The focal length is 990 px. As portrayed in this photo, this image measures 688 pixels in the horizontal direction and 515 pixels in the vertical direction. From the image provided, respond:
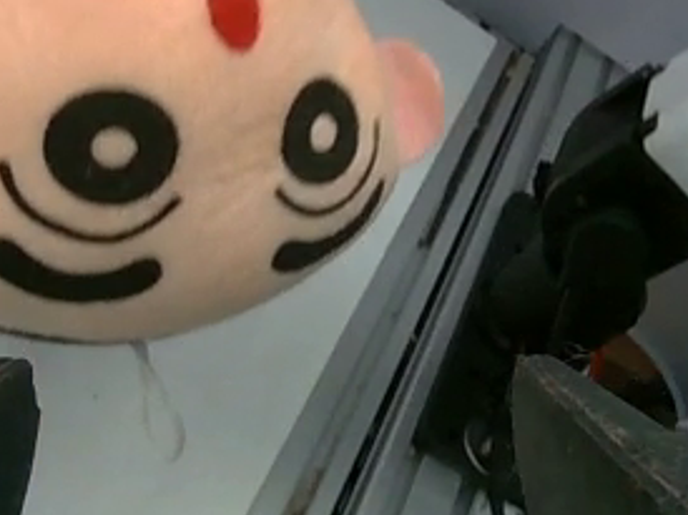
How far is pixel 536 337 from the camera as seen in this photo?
1.587 feet

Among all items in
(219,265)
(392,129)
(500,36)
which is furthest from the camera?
(500,36)

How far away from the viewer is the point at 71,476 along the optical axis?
0.371 metres

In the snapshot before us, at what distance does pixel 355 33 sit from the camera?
0.197 meters

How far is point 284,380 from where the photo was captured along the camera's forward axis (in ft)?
1.454

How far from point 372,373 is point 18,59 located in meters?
0.332

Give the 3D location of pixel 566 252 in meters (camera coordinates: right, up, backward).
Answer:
(0.097, 0.002, -0.433)

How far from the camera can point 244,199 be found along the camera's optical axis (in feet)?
0.584

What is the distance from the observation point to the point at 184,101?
0.166m

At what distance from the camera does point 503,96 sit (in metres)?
0.667

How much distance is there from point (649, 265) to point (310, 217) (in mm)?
273

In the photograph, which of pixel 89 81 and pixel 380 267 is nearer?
pixel 89 81

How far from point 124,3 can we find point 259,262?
0.177ft

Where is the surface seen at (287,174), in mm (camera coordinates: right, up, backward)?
(-11, 15, -181)

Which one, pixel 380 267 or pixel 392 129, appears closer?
pixel 392 129

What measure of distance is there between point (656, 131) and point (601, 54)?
37.4 centimetres

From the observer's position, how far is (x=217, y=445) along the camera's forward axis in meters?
0.408

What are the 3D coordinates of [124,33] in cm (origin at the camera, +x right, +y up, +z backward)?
(-3.6, 3.7, -16.1)

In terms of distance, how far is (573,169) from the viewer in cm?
42.6

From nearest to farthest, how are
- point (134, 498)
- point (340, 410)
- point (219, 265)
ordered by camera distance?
point (219, 265)
point (134, 498)
point (340, 410)

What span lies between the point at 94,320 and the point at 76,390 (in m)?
0.226

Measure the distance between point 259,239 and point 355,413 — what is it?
0.919 feet

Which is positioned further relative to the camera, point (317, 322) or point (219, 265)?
point (317, 322)
